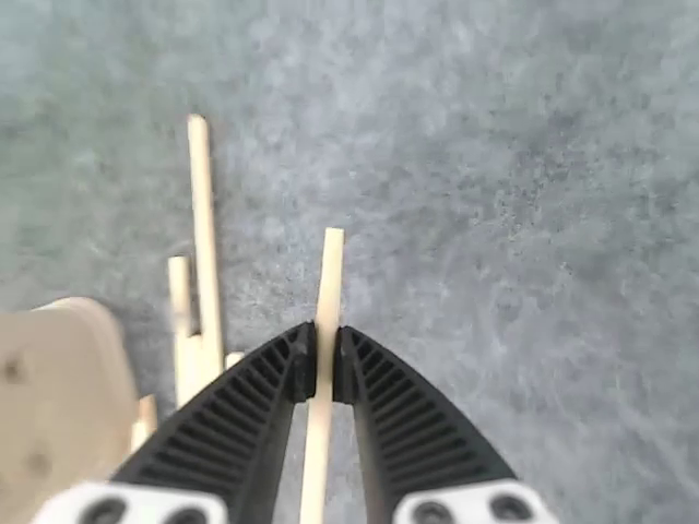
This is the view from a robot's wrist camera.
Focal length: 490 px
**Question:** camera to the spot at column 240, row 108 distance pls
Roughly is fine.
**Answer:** It's roughly 7 in from the lens.

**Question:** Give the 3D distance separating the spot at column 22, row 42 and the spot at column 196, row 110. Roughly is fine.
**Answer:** Approximately 3 in.

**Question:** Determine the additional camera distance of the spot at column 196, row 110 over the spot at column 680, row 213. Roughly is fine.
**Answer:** The spot at column 196, row 110 is farther by 1 in.

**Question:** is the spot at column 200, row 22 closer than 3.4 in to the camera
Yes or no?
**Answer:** No.

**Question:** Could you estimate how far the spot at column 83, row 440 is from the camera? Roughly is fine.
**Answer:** I'd estimate 6 in.

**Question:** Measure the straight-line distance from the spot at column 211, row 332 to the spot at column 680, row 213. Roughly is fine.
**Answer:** It comes to 6 in.

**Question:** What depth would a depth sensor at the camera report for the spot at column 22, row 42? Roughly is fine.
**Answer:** It's 8 in away.

